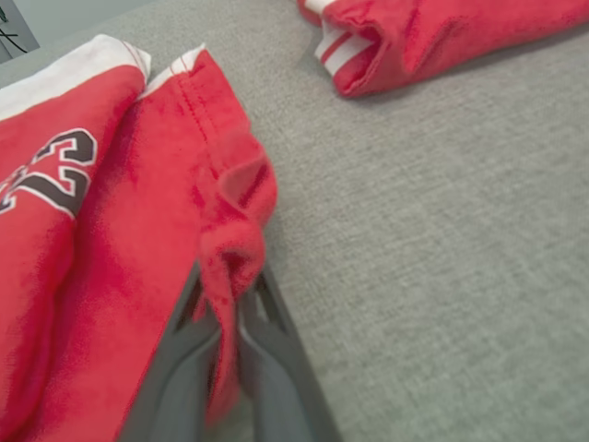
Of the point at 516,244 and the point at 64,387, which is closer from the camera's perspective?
the point at 64,387

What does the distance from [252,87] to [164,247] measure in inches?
3.50

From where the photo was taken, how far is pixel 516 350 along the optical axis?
0.320 ft

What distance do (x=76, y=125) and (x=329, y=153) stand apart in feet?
0.261

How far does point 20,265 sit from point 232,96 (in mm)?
95

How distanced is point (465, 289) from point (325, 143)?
0.064 meters

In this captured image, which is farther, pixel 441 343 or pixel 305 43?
pixel 305 43

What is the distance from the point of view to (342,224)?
0.125 m

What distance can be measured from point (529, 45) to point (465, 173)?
0.228ft

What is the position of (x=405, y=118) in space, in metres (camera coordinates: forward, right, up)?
(0.152, 0.035, 0.033)

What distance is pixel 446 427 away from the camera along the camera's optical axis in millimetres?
89

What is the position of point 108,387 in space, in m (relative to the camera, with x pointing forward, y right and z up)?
(0.093, -0.041, -0.036)

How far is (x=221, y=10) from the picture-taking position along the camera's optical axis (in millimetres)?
252

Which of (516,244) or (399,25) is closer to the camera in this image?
(516,244)

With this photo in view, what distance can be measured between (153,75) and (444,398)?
17.6 centimetres

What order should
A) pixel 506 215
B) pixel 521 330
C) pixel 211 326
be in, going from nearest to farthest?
pixel 211 326
pixel 521 330
pixel 506 215

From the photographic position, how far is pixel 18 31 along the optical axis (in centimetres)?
55.4

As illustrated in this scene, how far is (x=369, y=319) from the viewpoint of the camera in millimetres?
106

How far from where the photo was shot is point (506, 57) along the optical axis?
6.54 inches

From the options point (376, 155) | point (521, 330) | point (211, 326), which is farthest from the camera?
point (376, 155)

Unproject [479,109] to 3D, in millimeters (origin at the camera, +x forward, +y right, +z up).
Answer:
(150, 57, 35)

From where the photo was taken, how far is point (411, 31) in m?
0.151

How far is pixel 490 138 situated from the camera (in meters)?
0.140
